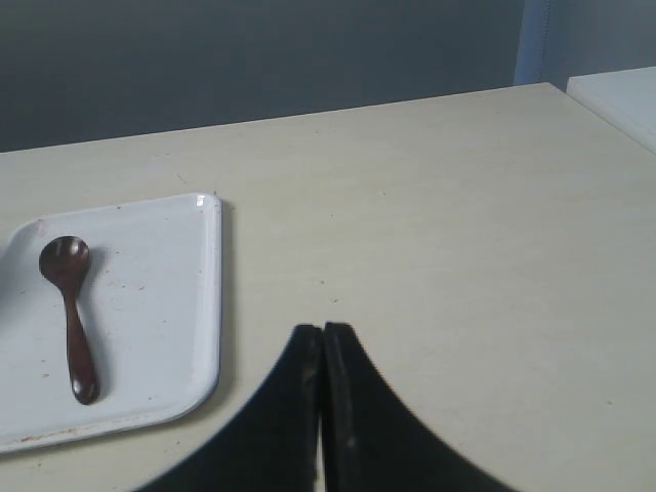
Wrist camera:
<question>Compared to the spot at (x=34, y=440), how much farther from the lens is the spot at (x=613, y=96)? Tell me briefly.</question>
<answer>Depth difference is 29.4cm.</answer>
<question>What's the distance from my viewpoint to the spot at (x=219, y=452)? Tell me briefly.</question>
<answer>6.7cm, roughly.</answer>
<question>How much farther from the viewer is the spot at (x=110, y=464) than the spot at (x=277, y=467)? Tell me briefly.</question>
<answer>My estimate is 22.2cm.</answer>
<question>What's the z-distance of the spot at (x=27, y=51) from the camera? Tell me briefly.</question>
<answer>It's 75.6cm away.</answer>
